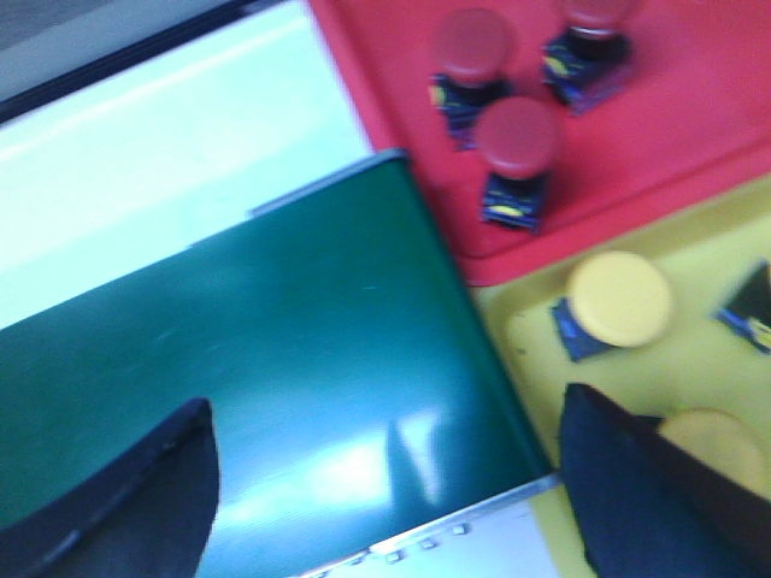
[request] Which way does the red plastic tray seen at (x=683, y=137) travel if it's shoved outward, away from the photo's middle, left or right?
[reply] right
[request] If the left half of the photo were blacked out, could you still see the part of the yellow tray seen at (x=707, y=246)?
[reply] yes
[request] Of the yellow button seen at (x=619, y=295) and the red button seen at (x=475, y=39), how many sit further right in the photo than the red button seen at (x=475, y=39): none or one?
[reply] one
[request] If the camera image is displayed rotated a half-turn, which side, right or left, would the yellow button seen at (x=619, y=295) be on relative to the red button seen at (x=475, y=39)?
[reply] left
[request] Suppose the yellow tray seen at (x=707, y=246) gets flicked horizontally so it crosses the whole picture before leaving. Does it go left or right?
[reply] left
